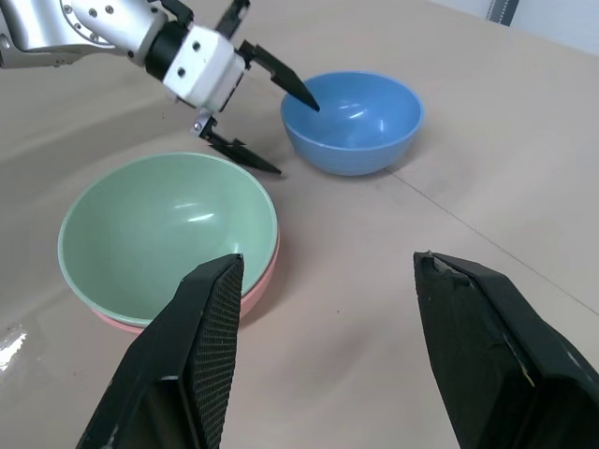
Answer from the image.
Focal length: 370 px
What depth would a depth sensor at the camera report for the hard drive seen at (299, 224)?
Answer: Not in view.
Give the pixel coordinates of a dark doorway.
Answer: Can't see any dark doorway.
